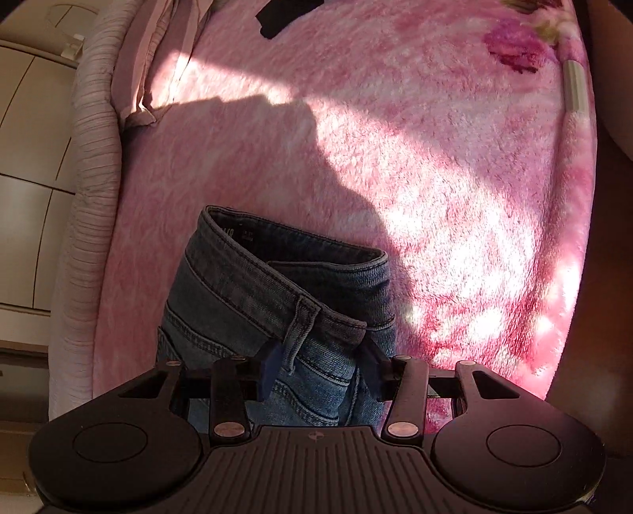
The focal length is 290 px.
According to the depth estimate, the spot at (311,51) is 25.4cm from the camera.
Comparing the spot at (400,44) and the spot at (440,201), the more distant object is the spot at (400,44).
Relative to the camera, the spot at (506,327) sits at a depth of 12.7cm.
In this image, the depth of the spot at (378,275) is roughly 14.8cm.
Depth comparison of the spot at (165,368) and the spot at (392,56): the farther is the spot at (392,56).
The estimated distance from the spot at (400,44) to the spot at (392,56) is 1.6cm.
